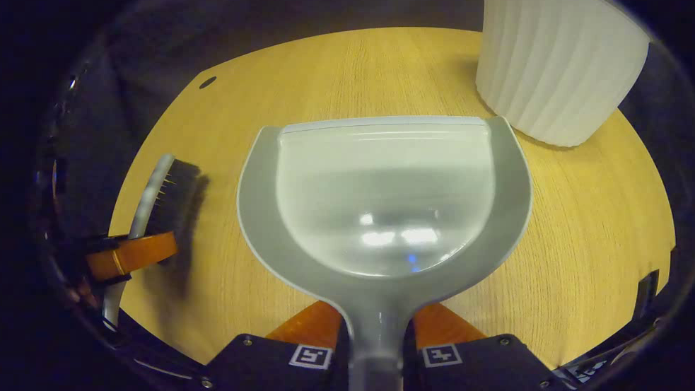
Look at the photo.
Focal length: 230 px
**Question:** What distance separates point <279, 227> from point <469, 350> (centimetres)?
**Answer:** About 14.8 centimetres

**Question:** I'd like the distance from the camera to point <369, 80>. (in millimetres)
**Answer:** About 269 millimetres

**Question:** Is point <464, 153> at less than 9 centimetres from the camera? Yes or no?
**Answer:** No

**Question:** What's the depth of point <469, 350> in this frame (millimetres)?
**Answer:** About 57 millimetres

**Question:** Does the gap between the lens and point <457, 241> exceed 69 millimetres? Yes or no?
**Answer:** Yes

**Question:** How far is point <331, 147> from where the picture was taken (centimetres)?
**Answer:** About 18.0 centimetres

